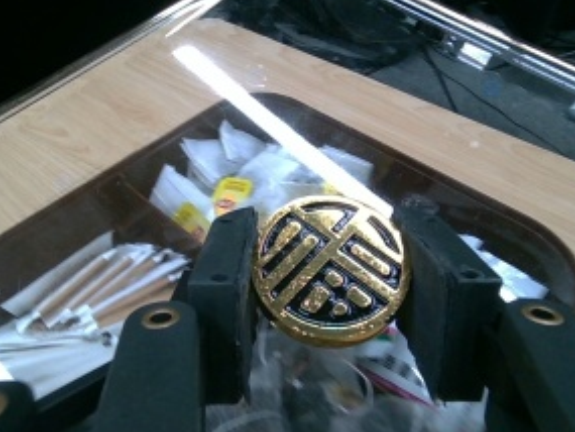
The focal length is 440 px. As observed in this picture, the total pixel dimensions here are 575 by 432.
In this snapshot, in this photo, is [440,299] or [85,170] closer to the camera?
[440,299]

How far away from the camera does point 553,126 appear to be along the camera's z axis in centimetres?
137.1

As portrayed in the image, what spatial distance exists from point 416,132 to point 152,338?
364 millimetres

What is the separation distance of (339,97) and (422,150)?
101mm

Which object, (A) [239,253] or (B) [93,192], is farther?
(B) [93,192]

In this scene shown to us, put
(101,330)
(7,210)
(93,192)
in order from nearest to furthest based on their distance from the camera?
1. (101,330)
2. (93,192)
3. (7,210)

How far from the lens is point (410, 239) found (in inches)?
3.52

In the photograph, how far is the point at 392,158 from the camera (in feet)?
0.93

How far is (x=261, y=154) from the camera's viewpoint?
0.31 metres

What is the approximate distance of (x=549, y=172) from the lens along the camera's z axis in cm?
35.3

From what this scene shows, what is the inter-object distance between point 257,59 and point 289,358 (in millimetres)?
364

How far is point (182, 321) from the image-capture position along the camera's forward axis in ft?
0.22

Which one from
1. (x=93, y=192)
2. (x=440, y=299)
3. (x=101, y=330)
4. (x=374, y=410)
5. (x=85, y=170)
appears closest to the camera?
(x=440, y=299)

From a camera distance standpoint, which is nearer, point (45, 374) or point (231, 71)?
point (45, 374)

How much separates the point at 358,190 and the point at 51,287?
0.19 meters

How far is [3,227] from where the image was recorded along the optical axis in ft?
1.06

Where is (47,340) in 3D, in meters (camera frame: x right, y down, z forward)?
(-0.121, 0.063, 0.220)

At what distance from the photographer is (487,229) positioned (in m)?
0.26

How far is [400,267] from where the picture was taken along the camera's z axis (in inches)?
3.53

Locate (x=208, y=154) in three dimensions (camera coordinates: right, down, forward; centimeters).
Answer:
(-5.4, -4.3, 30.2)

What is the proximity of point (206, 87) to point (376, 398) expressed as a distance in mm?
349

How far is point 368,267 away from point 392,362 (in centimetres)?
14.3

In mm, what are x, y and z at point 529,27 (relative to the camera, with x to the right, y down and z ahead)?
(859, -669, 1539)
